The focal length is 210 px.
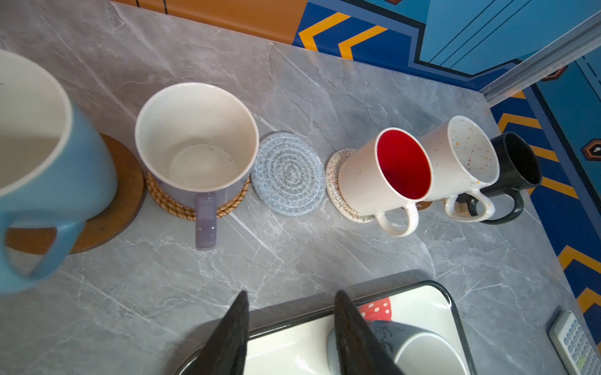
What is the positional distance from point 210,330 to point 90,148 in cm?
17.4

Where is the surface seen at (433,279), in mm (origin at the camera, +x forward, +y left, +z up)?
(314, -210, -133)

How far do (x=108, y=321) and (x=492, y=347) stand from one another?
0.486 metres

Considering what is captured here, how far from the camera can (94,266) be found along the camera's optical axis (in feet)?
0.613

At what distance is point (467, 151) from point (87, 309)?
1.530 ft

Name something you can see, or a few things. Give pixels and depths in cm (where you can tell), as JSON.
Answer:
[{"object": "rattan round", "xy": [234, 202]}, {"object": "lavender cup", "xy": [195, 139], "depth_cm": 22.8}, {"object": "beige crochet round", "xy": [335, 185], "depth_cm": 29.6}, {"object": "brown wooden disc", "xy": [124, 194], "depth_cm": 20.2}]

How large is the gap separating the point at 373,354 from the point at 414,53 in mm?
549

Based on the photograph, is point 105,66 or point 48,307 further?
point 105,66

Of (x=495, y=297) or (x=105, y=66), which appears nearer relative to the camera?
(x=105, y=66)

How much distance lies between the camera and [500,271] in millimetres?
371

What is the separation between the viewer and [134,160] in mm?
214

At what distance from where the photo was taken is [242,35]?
330 mm

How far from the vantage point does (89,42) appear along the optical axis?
0.802 ft

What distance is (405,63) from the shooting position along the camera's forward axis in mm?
473

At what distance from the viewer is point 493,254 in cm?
37.8

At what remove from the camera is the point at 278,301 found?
0.230m

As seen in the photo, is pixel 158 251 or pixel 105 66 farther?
pixel 105 66

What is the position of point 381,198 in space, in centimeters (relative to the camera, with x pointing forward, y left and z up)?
(23.9, -10.0, -1.5)
